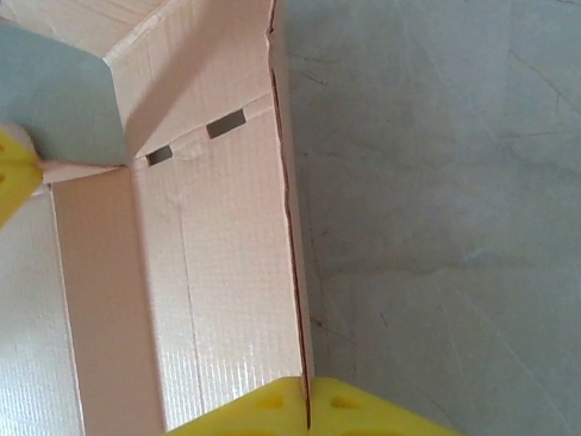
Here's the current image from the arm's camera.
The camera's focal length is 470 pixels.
In this picture, how far from the camera is the raised wall at [213, 250]? about 15.4 cm
How far apart are pixel [406, 159] and the raised wall at [213, 250] in real space, point to point? about 6.8 cm
camera to pixel [500, 409] distance pls about 13.6 cm
Give the depth of pixel [239, 267] relative to the camera. about 14.6 cm
Depth reading at pixel [485, 100]? about 13.0 cm
Tell me the distance from the viewpoint to pixel [424, 185]. about 14.0 cm
